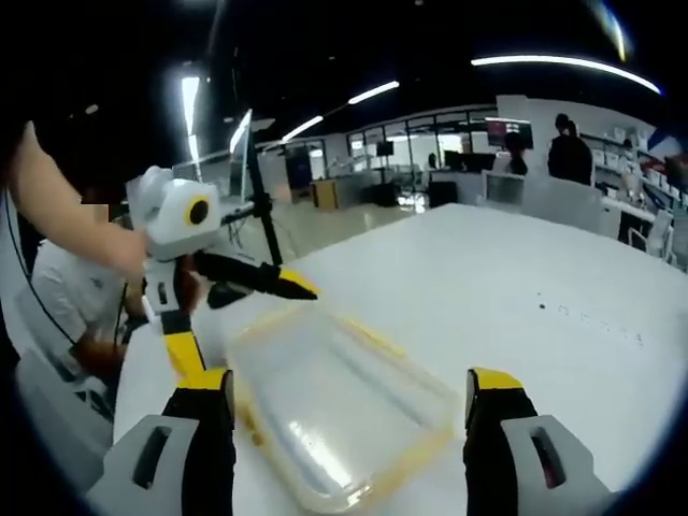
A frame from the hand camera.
[request] How far does the camera sit from the spot at x=211, y=138 in centimetres? Reply in plain English.
[reply] The spot at x=211, y=138 sits about 365.0 cm away.
[request] How far does the camera sit from the spot at x=420, y=175 in centimetres? Reply in plain English.
[reply] The spot at x=420, y=175 sits about 430.7 cm away.
[request] How far does the camera sit from the spot at x=165, y=229 in centimetres? Reply in plain English.
[reply] The spot at x=165, y=229 sits about 14.2 cm away.
[request] How far does the camera sit from the spot at x=399, y=235 in centimetres? Reply in plain English.
[reply] The spot at x=399, y=235 sits about 60.5 cm away.
[request] How far does the camera sit from the spot at x=518, y=267 in centimetres? Reply in plain English.
[reply] The spot at x=518, y=267 sits about 35.4 cm away.
